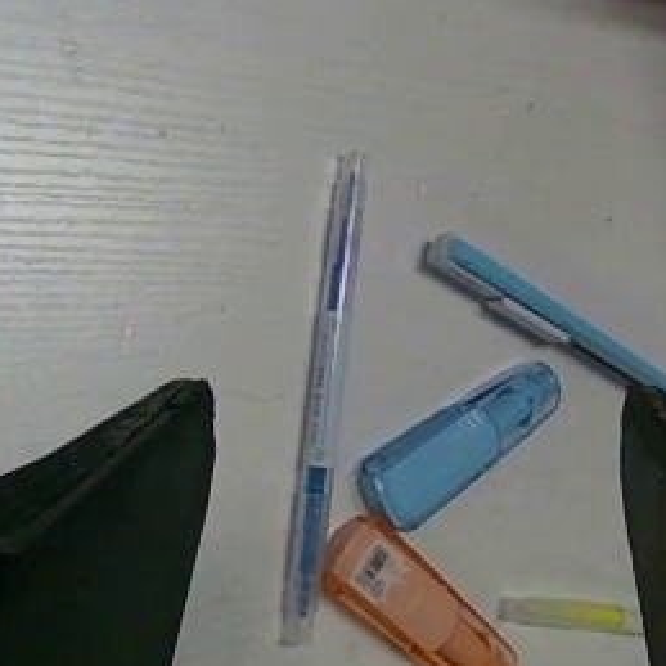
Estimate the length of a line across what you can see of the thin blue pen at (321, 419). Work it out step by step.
Real size: about 15.5 cm
Edge pixels: (297, 643), (351, 154)
Apparent size = sqrt((351 - 297)^2 + (643 - 154)^2) = 492 px
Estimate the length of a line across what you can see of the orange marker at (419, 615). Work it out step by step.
Real size: about 2.6 cm
Edge pixels: (394, 647), (447, 581)
Apparent size = sqrt((447 - 394)^2 + (647 - 581)^2) = 85 px
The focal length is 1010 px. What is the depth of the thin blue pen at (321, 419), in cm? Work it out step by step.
Depth = focal length * real size / apparent size = 1010 * 15.5 / 492 = 31.8 cm
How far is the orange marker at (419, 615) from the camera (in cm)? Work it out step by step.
Depth = focal length * real size / apparent size = 1010 * 2.6 / 85 = 30.9 cm
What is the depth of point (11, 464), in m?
0.264
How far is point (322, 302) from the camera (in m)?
0.322
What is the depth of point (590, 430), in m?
0.385
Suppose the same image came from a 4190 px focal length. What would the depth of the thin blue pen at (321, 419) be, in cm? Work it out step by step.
Depth = focal length * real size / apparent size = 4190 * 15.5 / 492 = 132.0 cm
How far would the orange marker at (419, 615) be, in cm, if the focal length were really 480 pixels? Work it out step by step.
Depth = focal length * real size / apparent size = 480 * 2.6 / 85 = 14.7 cm
